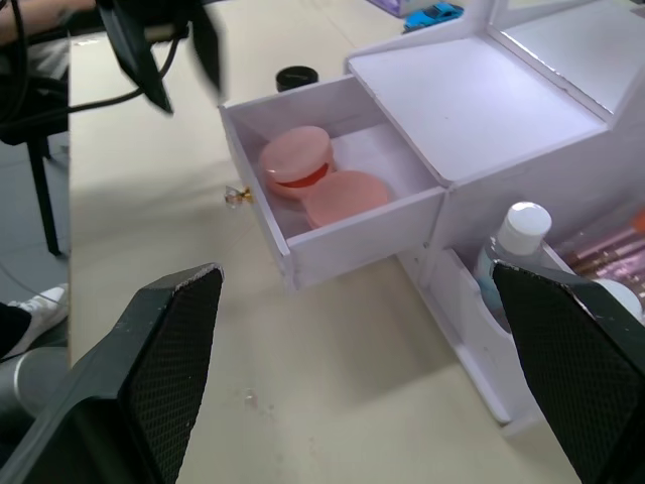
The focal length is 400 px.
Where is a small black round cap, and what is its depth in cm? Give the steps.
Pixel: (297, 77)
Opposite edges: (276, 81), (315, 71)
Span in pixels = √((315 - 276)² + (81 - 71)²) = 40 px
Actual span ≈ 5.0 cm
Distance from the camera = focal length · actual span / span in pixels = 400 · 5.0 / 40 = 50.0 cm
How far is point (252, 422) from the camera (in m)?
0.264
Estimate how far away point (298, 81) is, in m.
0.474
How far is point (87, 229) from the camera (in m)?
0.372
